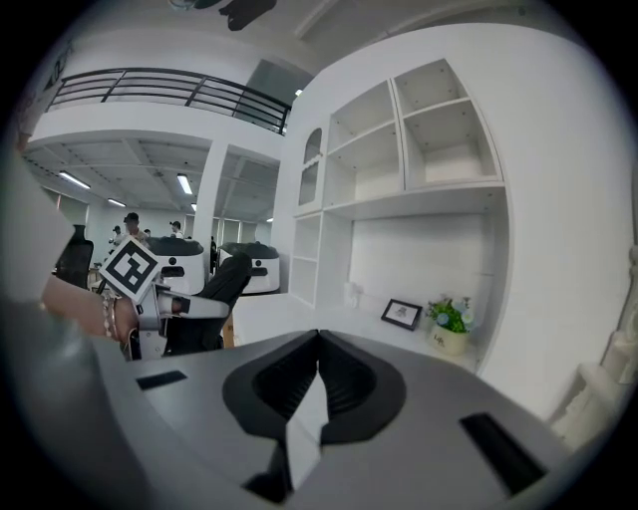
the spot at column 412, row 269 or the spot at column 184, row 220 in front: The spot at column 412, row 269
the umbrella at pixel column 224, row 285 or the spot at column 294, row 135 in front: The umbrella at pixel column 224, row 285
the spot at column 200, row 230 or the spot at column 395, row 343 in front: The spot at column 395, row 343
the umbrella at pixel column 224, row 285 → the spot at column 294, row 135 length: 2.21 m
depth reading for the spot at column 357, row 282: 0.84 m
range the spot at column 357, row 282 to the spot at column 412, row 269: 0.32 m
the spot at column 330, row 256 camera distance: 0.78 m
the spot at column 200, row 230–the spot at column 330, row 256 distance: 1.64 m
